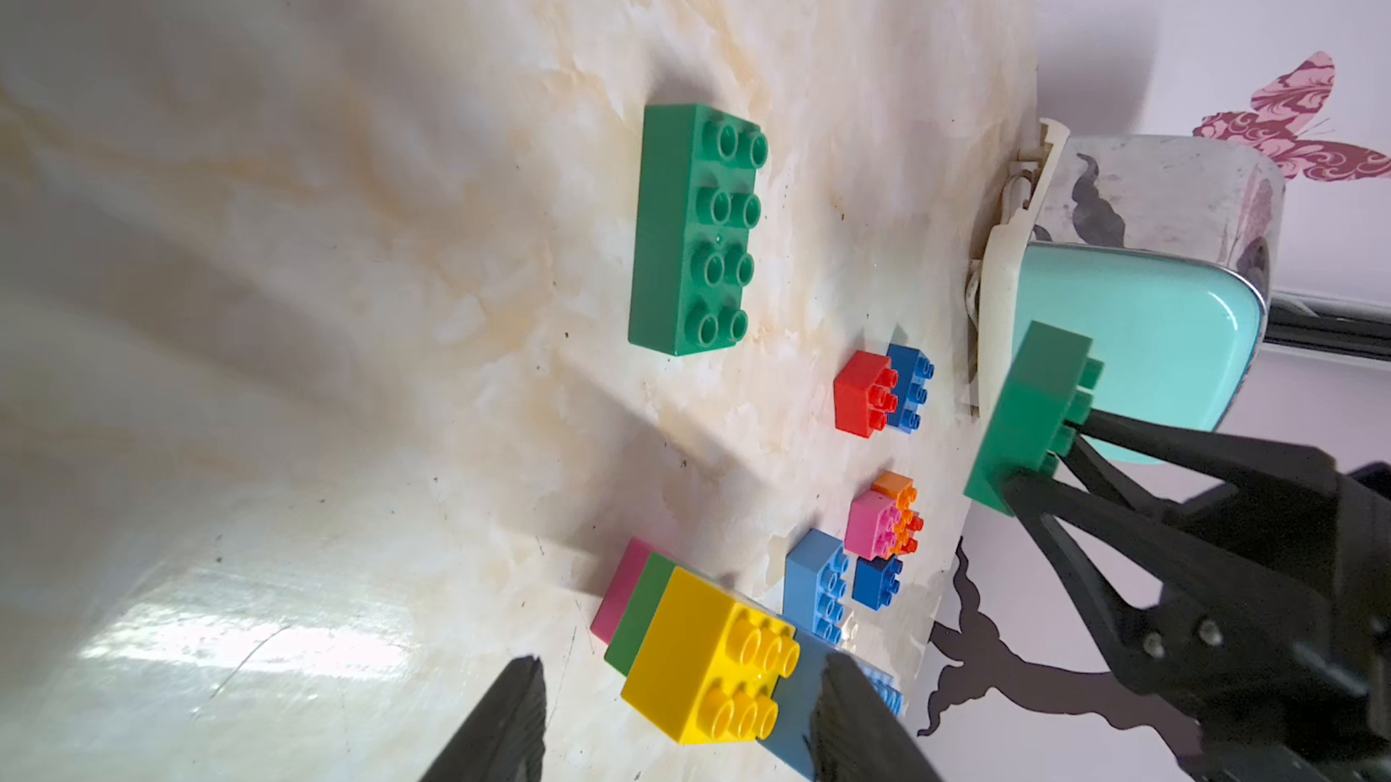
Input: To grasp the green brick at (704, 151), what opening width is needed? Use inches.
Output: Roughly 1.4 inches.
